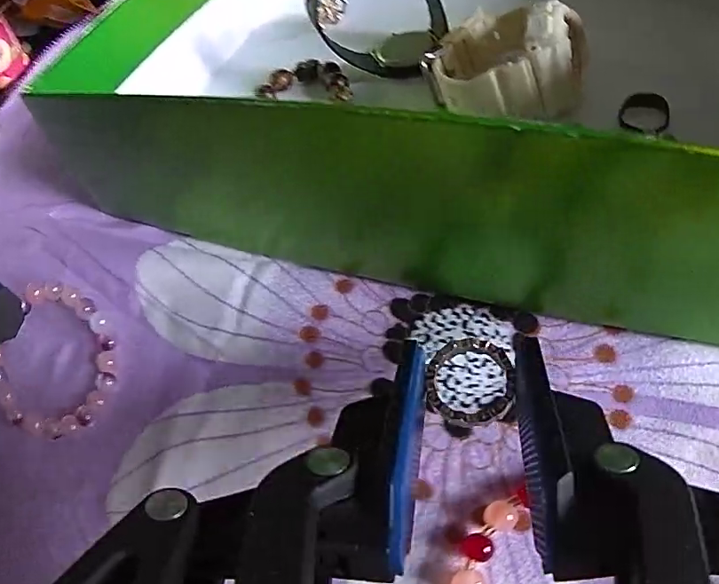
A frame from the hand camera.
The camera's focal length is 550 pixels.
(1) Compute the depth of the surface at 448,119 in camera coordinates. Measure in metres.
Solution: Approximately 0.105 m.
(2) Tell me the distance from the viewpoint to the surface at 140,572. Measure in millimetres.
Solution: 60 mm from the camera.
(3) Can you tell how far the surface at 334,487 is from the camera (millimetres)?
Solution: 77 mm, roughly.
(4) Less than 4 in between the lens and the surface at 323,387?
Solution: no
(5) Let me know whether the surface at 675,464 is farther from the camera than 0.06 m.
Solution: yes
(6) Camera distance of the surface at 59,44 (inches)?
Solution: The depth is 15.3 in.
